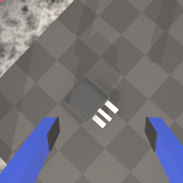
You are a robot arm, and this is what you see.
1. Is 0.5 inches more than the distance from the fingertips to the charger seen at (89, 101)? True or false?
false
